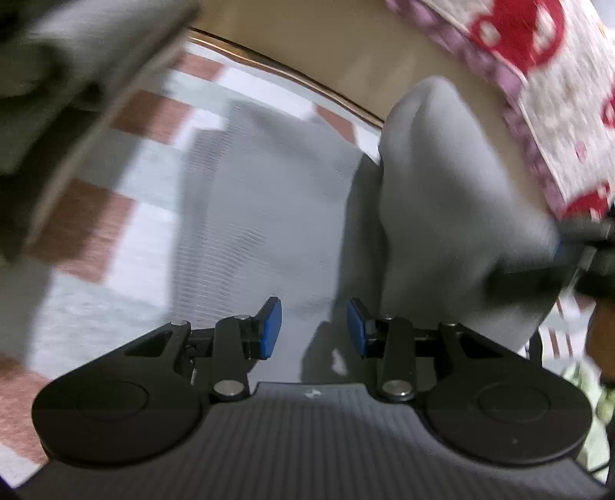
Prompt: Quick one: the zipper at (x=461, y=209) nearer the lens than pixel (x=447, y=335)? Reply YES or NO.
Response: The camera can't see the zipper from here.

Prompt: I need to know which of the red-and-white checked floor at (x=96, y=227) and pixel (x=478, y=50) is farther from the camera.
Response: pixel (x=478, y=50)

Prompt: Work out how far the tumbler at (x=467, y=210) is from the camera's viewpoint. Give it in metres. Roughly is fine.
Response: There isn't a tumbler in this view.

